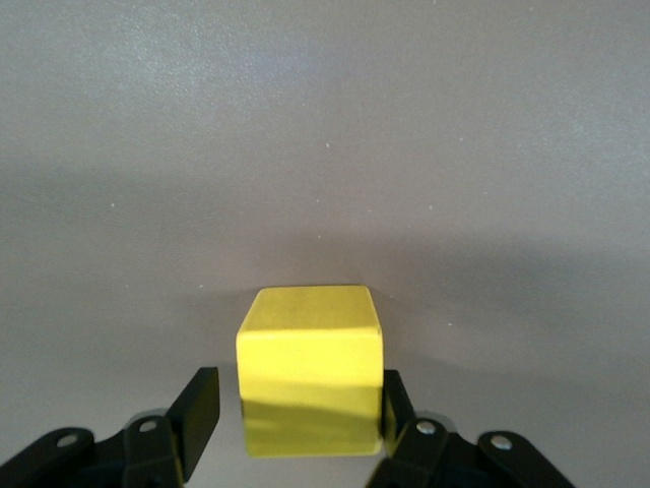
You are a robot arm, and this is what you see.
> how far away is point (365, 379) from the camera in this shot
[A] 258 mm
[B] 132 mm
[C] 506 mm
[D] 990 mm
B
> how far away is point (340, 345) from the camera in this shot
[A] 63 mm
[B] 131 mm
B
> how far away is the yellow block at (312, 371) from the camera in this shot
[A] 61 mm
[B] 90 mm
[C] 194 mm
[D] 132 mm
D
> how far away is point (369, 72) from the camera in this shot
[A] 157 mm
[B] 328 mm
A
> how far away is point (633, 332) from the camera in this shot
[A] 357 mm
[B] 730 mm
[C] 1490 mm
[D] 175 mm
D
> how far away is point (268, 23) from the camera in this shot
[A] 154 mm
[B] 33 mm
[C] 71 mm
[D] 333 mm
A
